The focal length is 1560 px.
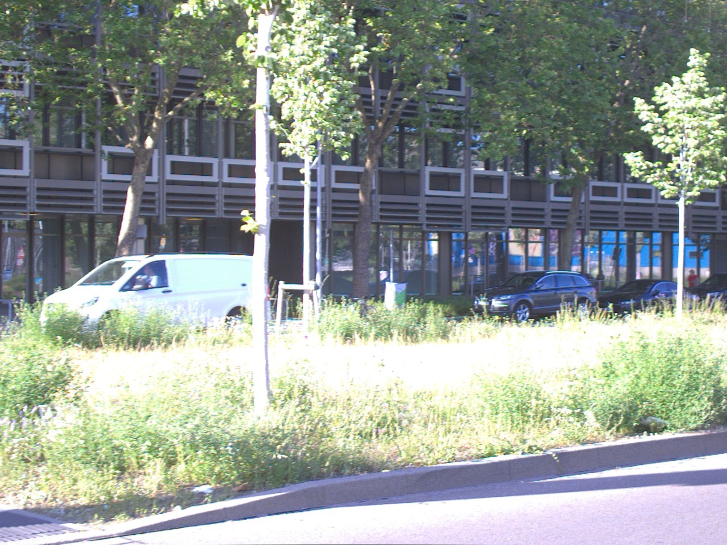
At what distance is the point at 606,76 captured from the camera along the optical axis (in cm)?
5120

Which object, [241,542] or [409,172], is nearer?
[241,542]

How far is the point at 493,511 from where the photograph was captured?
9049 mm

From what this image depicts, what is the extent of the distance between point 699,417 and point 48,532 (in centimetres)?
578

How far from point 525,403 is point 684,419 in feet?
4.43

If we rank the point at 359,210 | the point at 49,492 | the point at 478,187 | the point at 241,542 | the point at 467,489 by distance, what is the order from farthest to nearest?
the point at 478,187
the point at 359,210
the point at 467,489
the point at 49,492
the point at 241,542

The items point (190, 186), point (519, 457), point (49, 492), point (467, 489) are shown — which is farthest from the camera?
point (190, 186)

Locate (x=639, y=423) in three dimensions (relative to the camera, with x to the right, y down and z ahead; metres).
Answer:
(2.10, 1.14, 11.86)

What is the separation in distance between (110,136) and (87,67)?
390 centimetres

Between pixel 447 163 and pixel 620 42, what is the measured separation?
44.5 feet

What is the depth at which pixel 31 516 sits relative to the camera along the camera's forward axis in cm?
831

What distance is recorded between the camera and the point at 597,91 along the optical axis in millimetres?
49498

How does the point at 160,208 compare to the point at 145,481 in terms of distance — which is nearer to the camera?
the point at 145,481

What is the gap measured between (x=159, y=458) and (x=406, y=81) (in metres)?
42.0

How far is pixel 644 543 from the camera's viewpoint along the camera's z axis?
834 cm

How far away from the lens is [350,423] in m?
10.9

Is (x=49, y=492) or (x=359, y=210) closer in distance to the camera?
(x=49, y=492)

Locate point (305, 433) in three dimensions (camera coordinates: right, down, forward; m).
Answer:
(-0.41, 1.13, 10.98)

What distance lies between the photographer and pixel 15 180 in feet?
160

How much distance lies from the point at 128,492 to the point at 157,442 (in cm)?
78

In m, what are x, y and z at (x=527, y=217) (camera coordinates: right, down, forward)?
(6.80, -2.28, 64.71)

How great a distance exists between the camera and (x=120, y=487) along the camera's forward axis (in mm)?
8830

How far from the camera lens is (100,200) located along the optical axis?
1996 inches
